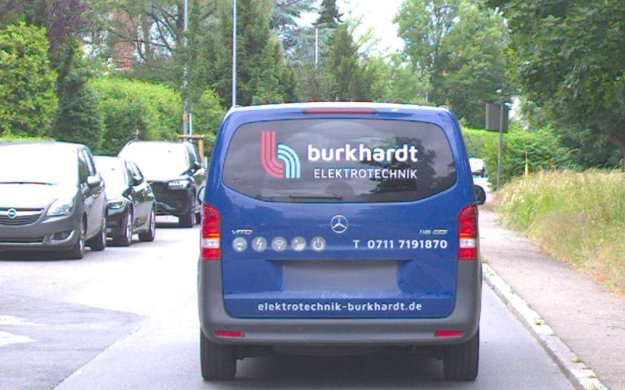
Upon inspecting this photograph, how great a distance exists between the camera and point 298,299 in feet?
50.5

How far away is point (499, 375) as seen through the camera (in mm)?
16047

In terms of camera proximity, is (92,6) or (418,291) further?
(92,6)

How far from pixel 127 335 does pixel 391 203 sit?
18.0 feet

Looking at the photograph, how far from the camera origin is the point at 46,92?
62.7 m

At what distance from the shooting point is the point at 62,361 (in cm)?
1787

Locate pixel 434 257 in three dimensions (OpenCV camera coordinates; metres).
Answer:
(0.76, 0.39, 15.37)

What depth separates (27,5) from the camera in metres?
63.1

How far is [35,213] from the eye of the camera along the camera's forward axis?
3368 centimetres

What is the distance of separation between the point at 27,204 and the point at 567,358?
1638 centimetres

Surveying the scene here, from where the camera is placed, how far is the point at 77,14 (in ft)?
214

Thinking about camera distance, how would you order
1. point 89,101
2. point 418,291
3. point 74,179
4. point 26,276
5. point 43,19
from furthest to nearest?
point 89,101 > point 43,19 > point 74,179 > point 26,276 > point 418,291

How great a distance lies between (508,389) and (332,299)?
143 centimetres

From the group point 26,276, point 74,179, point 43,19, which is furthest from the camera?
point 43,19

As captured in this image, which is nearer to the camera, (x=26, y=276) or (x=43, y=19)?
(x=26, y=276)

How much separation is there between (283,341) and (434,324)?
94cm

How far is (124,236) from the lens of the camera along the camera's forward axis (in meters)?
37.0

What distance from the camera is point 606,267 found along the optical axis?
31.1m

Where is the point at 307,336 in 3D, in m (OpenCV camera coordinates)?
(-0.03, 0.87, 15.35)

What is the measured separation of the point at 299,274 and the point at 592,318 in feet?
23.1

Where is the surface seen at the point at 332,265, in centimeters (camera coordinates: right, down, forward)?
(12, 44, 1539)

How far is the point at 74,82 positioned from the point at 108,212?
29.1m

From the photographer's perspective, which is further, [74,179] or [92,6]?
[92,6]
